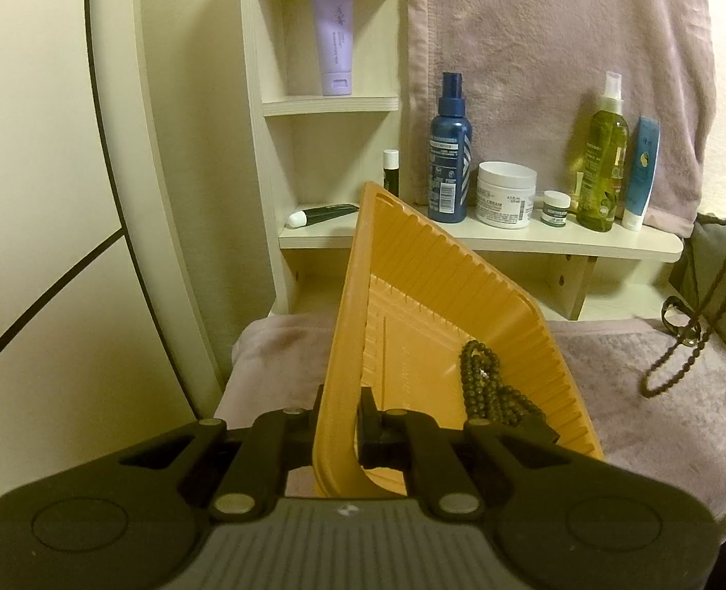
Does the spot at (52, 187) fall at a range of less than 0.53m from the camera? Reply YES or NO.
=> YES
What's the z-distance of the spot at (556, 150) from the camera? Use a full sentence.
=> From the lens, the spot at (556, 150) is about 37.2cm away.
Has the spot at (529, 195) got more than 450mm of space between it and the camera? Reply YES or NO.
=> NO
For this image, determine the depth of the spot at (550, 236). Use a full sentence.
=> Looking through the camera, the spot at (550, 236) is about 36.0cm away.
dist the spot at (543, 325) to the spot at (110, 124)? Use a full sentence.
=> The actual distance between the spot at (543, 325) and the spot at (110, 124) is close to 51.6cm.
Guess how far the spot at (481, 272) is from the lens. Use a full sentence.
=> The spot at (481, 272) is at a depth of 33.9cm.
